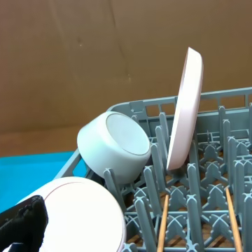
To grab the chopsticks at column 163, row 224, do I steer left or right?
Right
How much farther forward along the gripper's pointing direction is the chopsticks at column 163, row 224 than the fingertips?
13.6 cm
